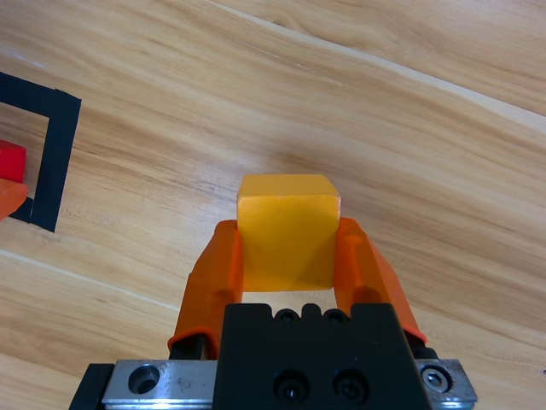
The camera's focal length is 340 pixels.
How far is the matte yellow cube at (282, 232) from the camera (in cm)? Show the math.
Actual size ≈ 3.8 cm
Edges: (240, 232), (335, 232)
Apparent size = 335 - 240 = 95 px
Depth = focal length * actual size / apparent size = 340 * 3.8 / 95 = 13.6 cm
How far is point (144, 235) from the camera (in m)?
0.251
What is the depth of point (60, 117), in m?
0.235
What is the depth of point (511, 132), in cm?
22.5
